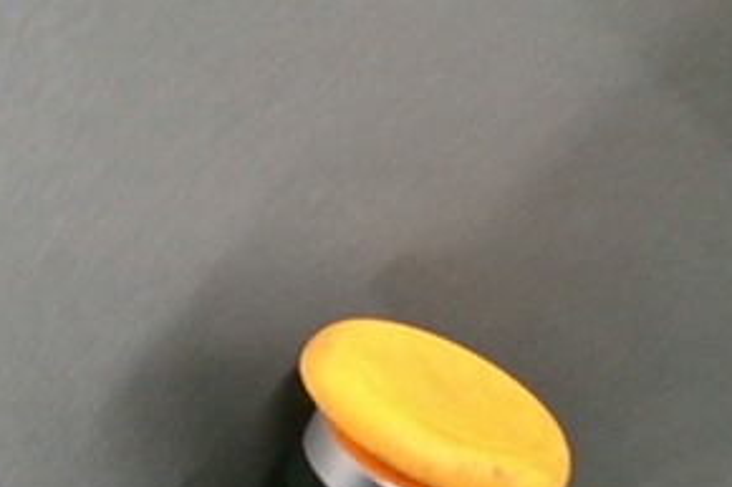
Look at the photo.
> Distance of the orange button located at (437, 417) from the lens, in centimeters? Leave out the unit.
13
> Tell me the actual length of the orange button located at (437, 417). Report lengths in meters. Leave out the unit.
0.04
